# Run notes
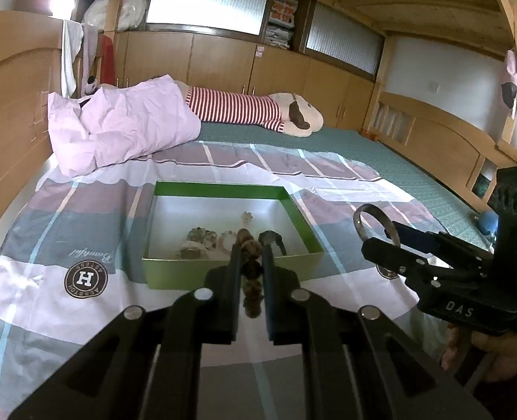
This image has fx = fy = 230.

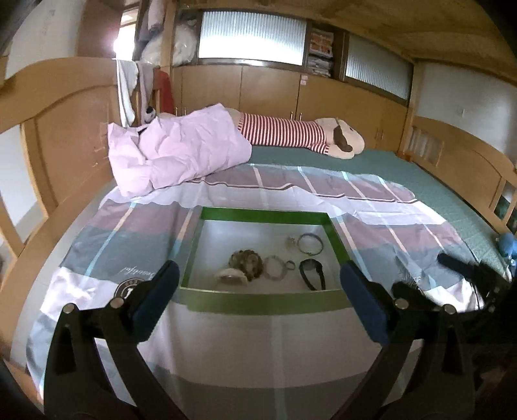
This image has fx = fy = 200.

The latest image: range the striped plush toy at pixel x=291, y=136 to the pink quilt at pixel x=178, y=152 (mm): 680
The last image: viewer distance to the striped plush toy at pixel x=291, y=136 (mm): 1067
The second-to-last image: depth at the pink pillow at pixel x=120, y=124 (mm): 552
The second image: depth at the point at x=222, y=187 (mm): 631
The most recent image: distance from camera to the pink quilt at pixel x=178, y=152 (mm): 606
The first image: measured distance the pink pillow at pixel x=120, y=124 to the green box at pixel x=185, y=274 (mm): 524
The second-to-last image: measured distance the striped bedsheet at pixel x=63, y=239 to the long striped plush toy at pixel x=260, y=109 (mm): 1073
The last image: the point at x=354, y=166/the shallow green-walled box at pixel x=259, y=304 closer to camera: shallow green-walled box at pixel x=259, y=304
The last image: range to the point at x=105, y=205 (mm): 472
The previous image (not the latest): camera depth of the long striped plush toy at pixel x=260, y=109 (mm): 1123
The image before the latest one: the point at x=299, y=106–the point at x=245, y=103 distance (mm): 302
